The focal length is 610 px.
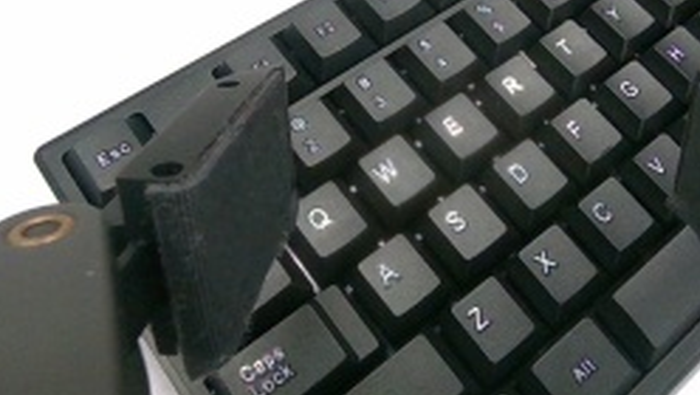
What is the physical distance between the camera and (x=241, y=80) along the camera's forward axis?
103 mm

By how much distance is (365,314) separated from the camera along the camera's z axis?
12.9 cm

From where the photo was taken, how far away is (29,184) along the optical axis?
16.4 centimetres

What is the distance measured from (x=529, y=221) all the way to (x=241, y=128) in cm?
7.1

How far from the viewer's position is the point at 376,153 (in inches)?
5.45

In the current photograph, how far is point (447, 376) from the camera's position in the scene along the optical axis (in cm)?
12.1

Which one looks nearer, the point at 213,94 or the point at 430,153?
the point at 213,94

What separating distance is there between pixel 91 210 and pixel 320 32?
85 mm

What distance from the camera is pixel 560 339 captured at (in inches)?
4.82

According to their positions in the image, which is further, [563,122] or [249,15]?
[249,15]

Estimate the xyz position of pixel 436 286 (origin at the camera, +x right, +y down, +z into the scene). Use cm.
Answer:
(1.8, 1.8, 12.7)

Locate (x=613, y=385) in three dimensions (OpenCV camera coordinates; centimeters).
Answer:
(5.3, 3.8, 11.9)

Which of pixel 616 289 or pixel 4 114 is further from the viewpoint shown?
pixel 4 114

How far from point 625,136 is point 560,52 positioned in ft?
0.088

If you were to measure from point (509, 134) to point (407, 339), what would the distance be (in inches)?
2.12

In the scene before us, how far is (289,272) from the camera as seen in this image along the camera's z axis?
0.430ft

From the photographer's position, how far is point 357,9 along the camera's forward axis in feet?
0.516

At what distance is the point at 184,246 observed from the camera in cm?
7.8

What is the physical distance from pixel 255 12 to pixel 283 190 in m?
0.090

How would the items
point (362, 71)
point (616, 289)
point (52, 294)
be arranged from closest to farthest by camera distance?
point (52, 294), point (616, 289), point (362, 71)

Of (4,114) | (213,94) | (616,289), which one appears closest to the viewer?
(213,94)

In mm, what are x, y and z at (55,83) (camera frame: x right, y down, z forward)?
(-77, -31, 175)

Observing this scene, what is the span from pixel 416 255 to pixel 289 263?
0.027m
